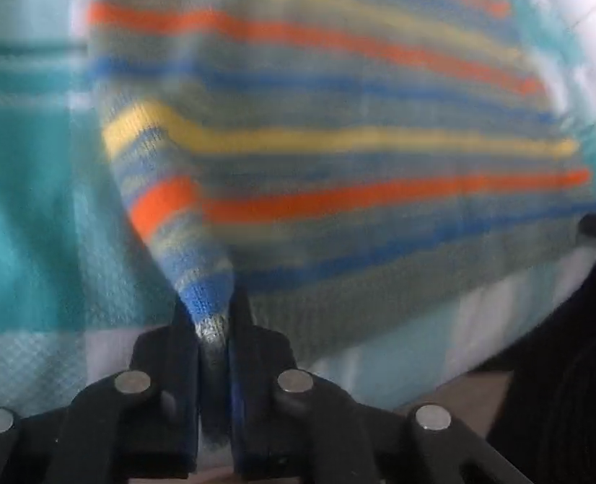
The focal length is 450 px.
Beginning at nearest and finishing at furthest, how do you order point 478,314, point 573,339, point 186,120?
point 186,120, point 478,314, point 573,339

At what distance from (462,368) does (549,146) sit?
191 millimetres

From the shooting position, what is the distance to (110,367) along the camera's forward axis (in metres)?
0.12

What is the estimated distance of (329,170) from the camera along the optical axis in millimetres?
172

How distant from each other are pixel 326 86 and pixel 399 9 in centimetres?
10.2

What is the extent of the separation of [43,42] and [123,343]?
107mm

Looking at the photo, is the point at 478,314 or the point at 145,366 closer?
the point at 145,366

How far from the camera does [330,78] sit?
0.18 metres

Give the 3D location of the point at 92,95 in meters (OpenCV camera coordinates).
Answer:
(-0.067, -0.048, 0.130)

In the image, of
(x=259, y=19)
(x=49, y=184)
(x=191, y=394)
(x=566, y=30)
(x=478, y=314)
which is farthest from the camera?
(x=566, y=30)

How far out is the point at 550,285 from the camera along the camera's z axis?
277 mm

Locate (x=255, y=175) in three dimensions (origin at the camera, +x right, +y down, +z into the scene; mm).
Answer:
(-15, -23, 154)

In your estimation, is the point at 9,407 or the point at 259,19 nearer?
the point at 9,407

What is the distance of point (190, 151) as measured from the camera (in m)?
0.14

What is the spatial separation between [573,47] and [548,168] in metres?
0.30

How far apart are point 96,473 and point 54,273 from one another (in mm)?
73

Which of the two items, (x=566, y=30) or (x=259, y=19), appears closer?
(x=259, y=19)

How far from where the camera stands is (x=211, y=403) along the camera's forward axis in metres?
0.10

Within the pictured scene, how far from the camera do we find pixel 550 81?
35.1 cm

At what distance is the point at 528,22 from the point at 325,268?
0.39m

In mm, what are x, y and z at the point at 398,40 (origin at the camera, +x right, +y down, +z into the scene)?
(59, -107, 222)

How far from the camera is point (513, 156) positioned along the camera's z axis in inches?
10.28

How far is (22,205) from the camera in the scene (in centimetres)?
11.0
